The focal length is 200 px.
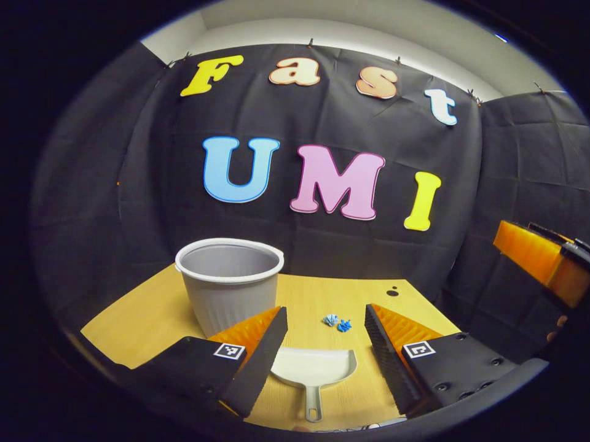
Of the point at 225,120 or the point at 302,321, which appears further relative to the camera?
the point at 225,120

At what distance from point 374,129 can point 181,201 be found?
0.923 m

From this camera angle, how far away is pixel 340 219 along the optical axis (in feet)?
2.556

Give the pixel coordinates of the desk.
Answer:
[163, 313]

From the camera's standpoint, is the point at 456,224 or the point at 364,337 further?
the point at 456,224

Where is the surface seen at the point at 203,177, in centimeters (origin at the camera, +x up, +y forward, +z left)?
(21.1, 77.2, 40.1)

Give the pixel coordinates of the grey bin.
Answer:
[229,282]

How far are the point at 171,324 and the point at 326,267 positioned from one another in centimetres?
65.4

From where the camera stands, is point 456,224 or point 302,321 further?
point 456,224

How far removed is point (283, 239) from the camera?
2.640ft

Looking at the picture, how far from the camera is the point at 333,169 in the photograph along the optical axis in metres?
0.748

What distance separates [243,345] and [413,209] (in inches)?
34.61

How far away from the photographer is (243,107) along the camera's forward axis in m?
0.716

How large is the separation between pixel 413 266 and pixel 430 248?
128 millimetres

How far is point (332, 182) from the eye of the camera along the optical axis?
2.481ft

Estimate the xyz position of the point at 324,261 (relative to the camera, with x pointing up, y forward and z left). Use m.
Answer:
(-0.199, 0.816, -0.125)

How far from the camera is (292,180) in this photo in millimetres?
764

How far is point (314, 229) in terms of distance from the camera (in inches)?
31.19

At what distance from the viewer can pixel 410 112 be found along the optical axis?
2.203 ft

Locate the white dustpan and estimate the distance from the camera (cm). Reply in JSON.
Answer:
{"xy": [314, 368], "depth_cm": 32.8}
